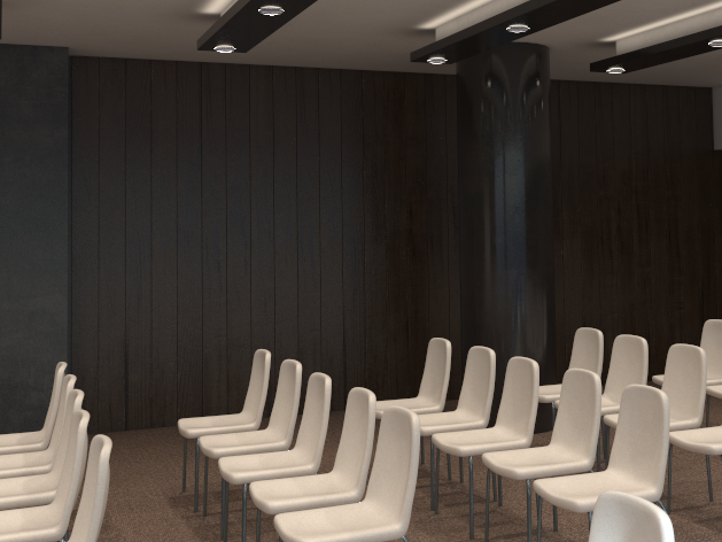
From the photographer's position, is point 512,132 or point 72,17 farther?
point 512,132

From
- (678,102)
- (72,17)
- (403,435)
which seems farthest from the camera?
(678,102)

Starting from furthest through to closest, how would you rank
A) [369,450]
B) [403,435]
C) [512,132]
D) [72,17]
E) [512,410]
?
[512,132]
[72,17]
[512,410]
[369,450]
[403,435]

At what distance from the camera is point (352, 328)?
944cm

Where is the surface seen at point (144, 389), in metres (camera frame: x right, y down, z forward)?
(-1.82, 0.99, 8.85)

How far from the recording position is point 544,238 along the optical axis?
813cm

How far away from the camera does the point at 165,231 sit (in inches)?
349

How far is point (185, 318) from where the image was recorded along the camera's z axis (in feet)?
29.3

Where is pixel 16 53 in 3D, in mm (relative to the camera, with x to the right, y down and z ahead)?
(-2696, -1716, 8028)

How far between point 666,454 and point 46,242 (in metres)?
5.39

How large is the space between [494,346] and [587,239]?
8.70ft

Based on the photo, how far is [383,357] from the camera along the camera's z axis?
955 centimetres

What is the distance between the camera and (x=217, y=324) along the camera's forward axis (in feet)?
29.6

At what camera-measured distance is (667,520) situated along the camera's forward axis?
2689 mm

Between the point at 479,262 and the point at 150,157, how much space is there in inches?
117

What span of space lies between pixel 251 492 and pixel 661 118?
7.28m

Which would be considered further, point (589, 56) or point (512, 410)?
point (589, 56)

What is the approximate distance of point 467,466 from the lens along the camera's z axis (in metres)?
7.11

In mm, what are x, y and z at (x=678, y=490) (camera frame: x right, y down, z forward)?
(1979, 1364, 6274)

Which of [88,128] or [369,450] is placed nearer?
[369,450]

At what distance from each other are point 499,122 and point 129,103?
3.19 m

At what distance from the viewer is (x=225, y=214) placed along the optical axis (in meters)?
9.02

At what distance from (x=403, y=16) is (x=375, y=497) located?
374 centimetres
